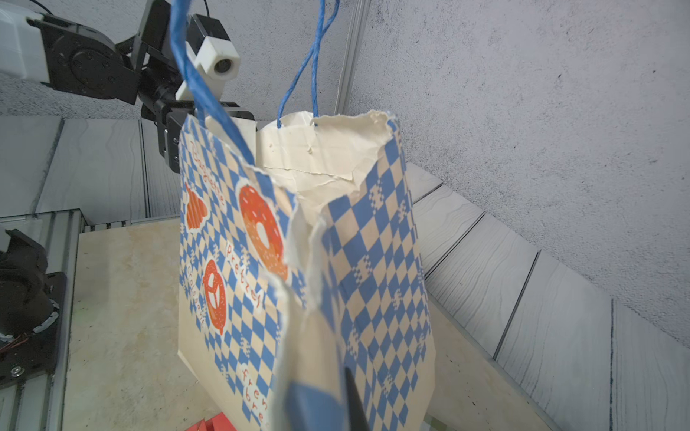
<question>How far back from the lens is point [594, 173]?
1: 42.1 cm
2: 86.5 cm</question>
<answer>1</answer>
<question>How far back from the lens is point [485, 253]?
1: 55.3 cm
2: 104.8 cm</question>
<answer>1</answer>
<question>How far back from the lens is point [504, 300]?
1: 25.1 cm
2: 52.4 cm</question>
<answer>2</answer>
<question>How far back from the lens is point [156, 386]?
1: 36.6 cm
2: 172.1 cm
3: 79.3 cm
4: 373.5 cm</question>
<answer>1</answer>
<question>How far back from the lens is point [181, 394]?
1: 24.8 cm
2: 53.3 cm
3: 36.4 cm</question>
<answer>3</answer>
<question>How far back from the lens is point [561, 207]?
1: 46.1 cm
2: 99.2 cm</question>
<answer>1</answer>
